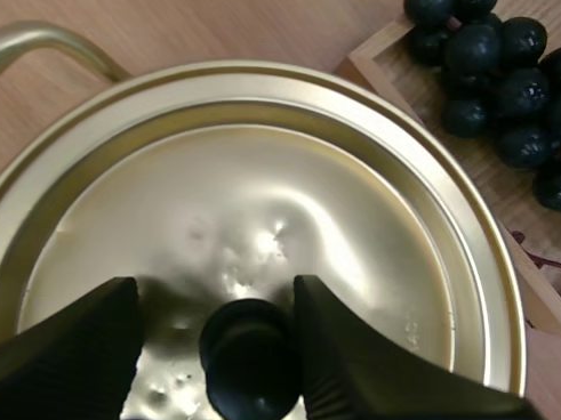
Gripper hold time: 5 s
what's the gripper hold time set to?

The gripper hold time is 5 s.

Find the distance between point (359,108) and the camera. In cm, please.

13.6

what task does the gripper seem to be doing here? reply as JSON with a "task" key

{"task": "grasping the lid by its knob"}

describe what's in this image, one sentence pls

A wrist-camera view of two dark gripper fingers on either side of the black knob on a round gold-coloured metal lid, with dark grapes in a wooden tray at the upper right.

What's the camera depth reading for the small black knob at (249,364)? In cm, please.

10.7

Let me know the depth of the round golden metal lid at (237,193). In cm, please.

13.2

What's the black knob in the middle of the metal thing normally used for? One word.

Lifting

